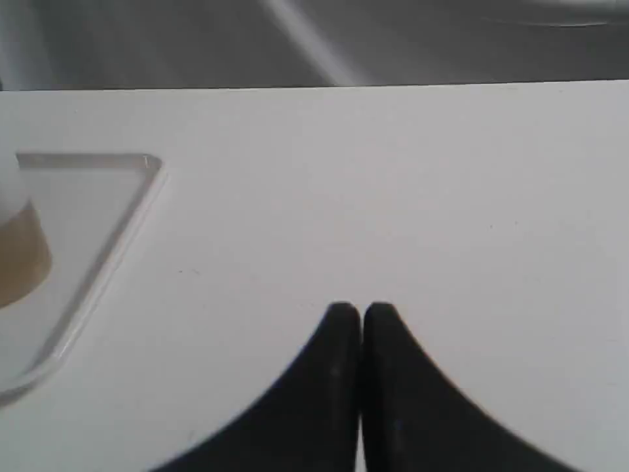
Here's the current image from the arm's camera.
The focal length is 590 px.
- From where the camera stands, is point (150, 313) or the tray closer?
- point (150, 313)
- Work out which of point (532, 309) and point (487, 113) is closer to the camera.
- point (532, 309)
